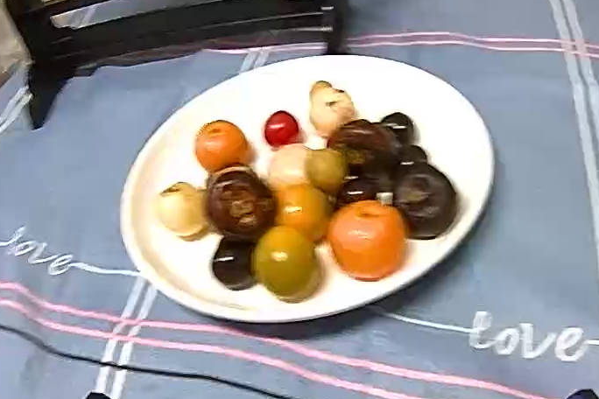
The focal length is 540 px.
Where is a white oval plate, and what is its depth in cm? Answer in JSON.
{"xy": [455, 138], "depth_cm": 36.8}
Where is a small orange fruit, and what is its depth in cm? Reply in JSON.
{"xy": [368, 229], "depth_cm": 30.1}
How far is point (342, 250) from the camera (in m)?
0.30
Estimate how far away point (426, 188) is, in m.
0.33
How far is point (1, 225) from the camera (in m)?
0.42
